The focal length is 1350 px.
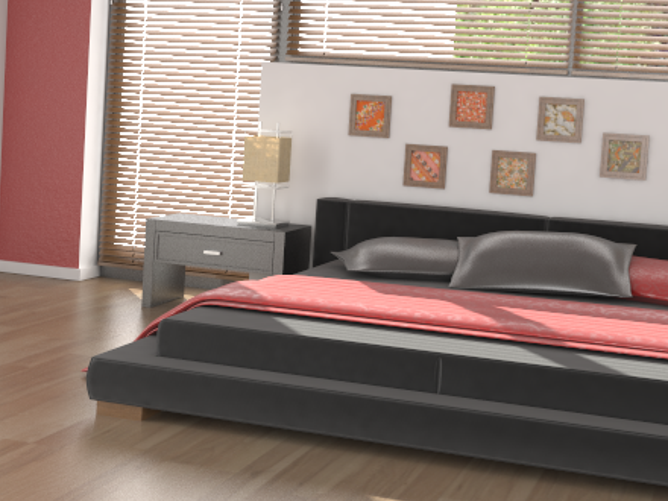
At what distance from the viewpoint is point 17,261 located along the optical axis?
283 inches

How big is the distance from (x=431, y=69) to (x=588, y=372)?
9.74ft

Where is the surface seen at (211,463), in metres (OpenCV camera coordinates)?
(-0.35, 0.60, 3.83)

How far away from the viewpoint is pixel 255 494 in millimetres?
3578

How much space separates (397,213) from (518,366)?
2309mm

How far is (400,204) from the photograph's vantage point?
6282 millimetres

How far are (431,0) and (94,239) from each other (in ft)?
7.26

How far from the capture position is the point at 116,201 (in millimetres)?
7181

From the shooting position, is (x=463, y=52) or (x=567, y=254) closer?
(x=567, y=254)

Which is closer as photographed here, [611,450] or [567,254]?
[611,450]

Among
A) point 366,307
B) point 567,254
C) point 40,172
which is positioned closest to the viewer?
point 366,307

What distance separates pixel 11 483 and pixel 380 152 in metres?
3.31

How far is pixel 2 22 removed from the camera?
277 inches

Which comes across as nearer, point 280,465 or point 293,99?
point 280,465

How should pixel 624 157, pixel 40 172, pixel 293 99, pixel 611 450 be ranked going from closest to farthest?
pixel 611 450, pixel 624 157, pixel 293 99, pixel 40 172

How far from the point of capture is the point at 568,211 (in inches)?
245

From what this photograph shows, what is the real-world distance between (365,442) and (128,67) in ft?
11.7

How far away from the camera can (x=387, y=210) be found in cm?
627

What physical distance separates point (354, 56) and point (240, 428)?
2.93 metres

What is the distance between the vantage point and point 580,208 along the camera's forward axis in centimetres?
620

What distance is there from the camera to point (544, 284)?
542 centimetres

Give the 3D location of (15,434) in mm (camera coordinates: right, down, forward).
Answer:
(-946, 549, 3973)

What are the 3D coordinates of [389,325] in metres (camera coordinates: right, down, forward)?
(0.18, 0.24, 4.42)
